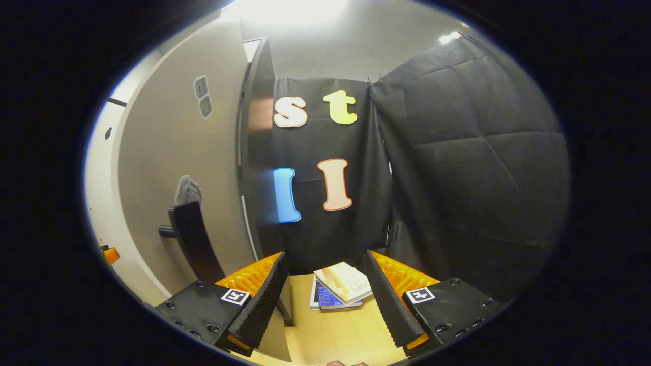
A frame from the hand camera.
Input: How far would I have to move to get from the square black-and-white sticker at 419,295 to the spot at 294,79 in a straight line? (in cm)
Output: 111.2 cm.
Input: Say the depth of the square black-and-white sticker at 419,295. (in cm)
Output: 5.6 cm.
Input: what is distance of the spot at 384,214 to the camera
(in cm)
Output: 88.6 cm.
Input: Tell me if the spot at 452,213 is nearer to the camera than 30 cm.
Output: No.
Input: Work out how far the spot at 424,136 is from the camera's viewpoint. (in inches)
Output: 22.2 in.
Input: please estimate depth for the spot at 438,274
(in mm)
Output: 522 mm.
